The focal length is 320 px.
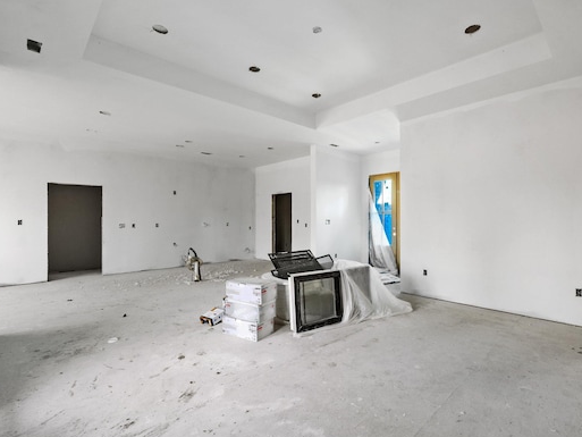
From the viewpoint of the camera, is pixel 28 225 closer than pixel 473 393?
No

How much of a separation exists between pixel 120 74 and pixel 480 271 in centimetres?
501

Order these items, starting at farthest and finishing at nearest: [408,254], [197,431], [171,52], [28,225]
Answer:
[28,225]
[408,254]
[171,52]
[197,431]

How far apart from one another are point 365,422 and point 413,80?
13.3 feet

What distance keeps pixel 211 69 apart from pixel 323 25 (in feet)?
5.37

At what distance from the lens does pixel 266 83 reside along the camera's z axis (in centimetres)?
450

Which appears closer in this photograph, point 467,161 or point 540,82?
point 540,82

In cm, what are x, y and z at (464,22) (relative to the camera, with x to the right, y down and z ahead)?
(167, -187, 301)

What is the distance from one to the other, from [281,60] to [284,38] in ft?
1.55

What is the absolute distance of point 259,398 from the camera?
2146 millimetres

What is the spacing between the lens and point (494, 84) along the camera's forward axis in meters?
3.70

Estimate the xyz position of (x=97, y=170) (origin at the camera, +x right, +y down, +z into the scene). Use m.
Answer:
(-4.15, -1.02, 7.30)

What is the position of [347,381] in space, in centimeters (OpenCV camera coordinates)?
(42, 119, 232)

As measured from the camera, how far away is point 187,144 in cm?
691

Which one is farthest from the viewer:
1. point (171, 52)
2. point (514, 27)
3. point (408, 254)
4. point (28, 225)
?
point (28, 225)

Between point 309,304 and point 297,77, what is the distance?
291 centimetres

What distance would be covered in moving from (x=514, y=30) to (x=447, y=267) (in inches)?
117

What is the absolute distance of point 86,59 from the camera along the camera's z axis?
11.3ft

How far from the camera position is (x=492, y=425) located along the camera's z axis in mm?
1789

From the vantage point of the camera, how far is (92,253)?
8.23 meters

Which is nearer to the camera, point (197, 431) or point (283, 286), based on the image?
point (197, 431)

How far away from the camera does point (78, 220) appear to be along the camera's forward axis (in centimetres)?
808

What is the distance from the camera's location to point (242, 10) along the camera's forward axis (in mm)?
2984
